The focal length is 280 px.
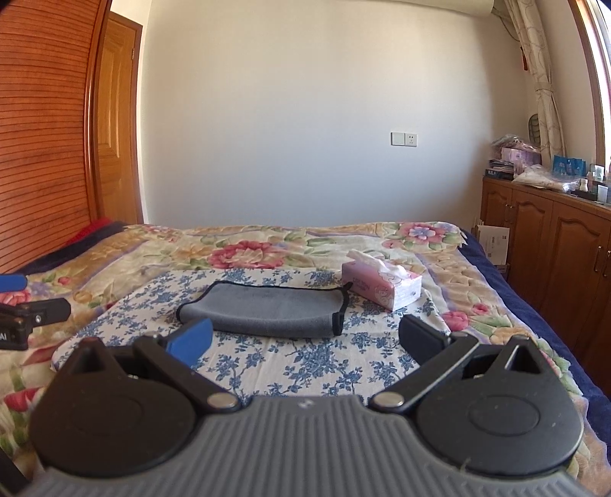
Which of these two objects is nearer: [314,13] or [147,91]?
[314,13]

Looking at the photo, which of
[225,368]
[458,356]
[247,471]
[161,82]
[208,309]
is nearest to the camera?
[247,471]

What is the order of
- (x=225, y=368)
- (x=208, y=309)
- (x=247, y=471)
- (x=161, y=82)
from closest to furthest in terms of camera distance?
1. (x=247, y=471)
2. (x=225, y=368)
3. (x=208, y=309)
4. (x=161, y=82)

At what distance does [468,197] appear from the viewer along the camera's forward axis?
165.6 centimetres

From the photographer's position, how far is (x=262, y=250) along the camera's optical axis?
927 mm

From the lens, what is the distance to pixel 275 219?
188.2cm

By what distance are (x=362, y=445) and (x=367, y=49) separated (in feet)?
6.390

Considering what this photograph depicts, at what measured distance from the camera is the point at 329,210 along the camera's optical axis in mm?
1816

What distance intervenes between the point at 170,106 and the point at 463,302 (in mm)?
2098

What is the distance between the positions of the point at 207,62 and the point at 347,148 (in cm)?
116.2

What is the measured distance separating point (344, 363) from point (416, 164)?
1593mm

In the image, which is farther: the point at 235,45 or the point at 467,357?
the point at 235,45

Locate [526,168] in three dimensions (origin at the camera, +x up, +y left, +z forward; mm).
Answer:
(455, -1211, 1167)

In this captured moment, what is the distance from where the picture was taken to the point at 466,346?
0.076 meters

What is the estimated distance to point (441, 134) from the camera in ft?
5.109

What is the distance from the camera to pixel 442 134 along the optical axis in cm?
155.7

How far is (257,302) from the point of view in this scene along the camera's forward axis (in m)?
0.537

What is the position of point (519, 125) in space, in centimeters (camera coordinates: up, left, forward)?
(88.0, -148.2, 141.6)

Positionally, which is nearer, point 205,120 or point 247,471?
point 247,471

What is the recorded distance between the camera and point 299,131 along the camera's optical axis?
1.674 meters

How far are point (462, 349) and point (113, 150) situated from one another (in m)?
2.141

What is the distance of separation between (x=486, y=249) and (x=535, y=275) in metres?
0.420

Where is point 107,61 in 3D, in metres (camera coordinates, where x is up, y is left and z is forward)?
(1.305, 1.380, 1.233)
